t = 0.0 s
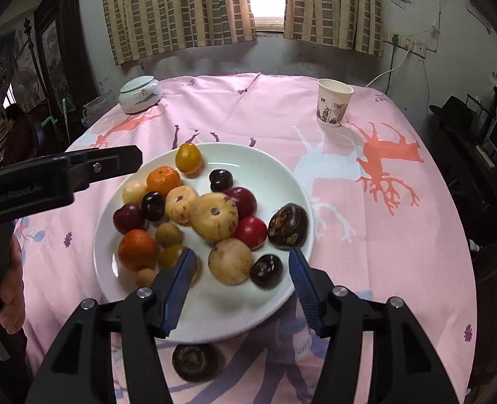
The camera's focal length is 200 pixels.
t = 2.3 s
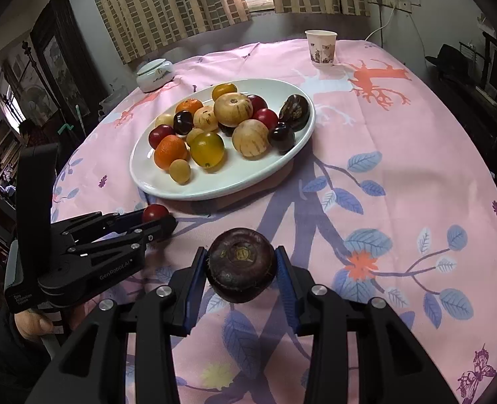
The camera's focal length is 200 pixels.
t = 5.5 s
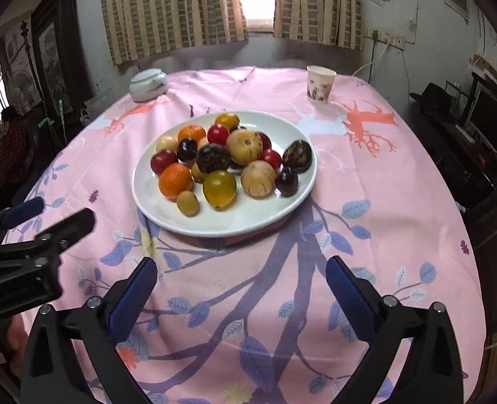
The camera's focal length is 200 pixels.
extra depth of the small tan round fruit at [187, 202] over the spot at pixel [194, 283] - 3.6 cm
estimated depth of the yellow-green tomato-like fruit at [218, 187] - 22.5 cm
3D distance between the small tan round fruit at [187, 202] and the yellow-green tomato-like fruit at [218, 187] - 4.0 cm
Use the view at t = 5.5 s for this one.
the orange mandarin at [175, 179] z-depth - 23.3 cm
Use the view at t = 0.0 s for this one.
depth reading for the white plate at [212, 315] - 16.6 cm
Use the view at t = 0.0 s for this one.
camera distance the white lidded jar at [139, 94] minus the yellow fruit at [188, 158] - 18.8 cm
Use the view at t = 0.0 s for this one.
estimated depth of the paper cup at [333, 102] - 31.6 cm
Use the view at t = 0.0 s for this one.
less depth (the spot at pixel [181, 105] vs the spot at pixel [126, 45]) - The spot at pixel [181, 105]
